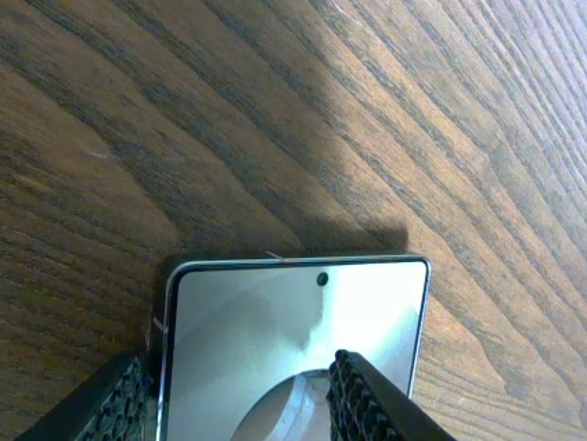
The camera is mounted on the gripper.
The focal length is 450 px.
In the depth comparison of the spot at (143,215) and the spot at (410,240), the closer one is the spot at (143,215).
Of the spot at (161,61) and the spot at (375,272), nearest the camera position is the spot at (161,61).
The camera sees the spot at (427,117) at a depth of 0.141 m.
Along the camera's viewing axis, the spot at (220,250) is 0.104 m out.
A string stretched from the spot at (177,126) to the spot at (427,117) would measure 0.081 m.
The range from the camera to the spot at (177,126) is 0.093 m.
Straight-line distance, the spot at (375,272) to the spot at (143,215): 0.062 m.
